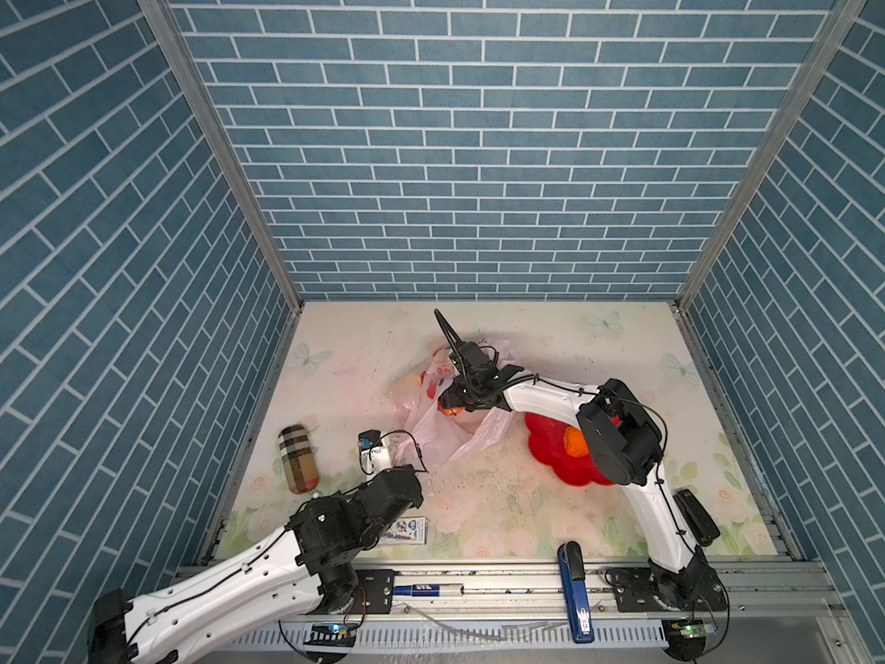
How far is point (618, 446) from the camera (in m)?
0.566
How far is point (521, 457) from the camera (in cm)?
92.9
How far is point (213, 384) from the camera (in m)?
0.880
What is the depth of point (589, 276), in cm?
121.4
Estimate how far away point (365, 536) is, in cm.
56.7
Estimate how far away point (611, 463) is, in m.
0.566
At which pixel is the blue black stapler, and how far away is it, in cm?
(571, 549), 75.8 cm
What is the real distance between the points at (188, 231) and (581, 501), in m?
0.967
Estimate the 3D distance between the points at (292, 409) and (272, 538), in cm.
53.4
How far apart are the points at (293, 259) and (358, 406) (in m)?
0.474
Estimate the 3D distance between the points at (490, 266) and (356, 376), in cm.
48.1
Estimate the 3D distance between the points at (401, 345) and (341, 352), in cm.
16.3
